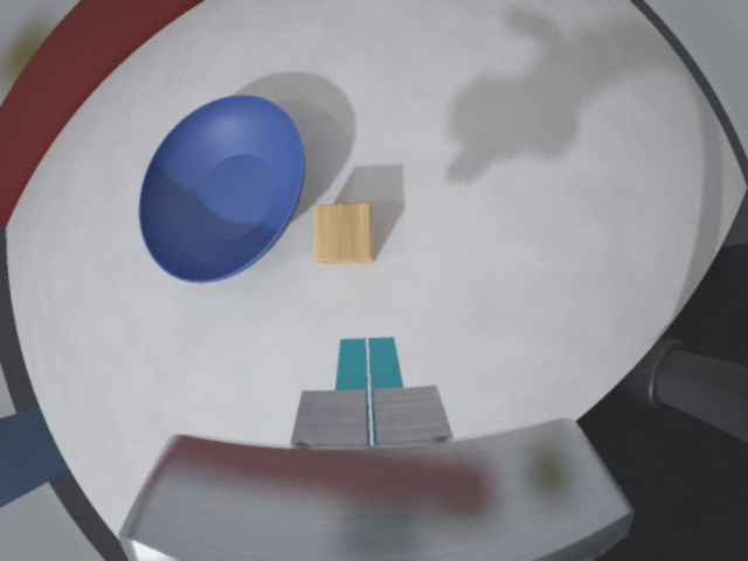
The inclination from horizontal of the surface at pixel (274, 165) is 29 deg.
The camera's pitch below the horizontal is 88 deg.
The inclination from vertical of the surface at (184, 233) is 55 deg.
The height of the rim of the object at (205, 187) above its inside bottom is 4.4 centimetres.
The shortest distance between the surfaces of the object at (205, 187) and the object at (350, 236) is 1.2 centimetres.
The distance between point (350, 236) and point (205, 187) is 16.4 centimetres.
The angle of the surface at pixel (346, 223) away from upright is 90 deg.
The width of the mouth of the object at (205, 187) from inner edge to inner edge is 16.0 centimetres.
